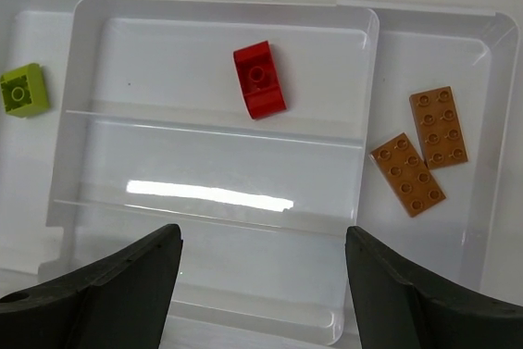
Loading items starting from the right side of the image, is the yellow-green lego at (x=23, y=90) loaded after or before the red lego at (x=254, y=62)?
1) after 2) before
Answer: 1)
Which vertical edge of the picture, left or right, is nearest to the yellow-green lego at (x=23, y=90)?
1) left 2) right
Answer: 1)
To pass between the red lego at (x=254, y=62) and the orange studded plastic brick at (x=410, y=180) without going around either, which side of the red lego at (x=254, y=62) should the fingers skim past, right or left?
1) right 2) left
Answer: 1)
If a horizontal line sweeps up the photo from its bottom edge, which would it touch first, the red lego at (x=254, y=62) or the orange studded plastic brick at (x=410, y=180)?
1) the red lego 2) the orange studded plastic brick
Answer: 2)
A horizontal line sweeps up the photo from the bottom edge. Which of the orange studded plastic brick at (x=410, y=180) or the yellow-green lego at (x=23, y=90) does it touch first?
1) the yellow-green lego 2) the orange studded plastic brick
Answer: 2)
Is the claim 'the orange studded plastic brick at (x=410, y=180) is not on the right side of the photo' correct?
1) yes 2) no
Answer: 2)
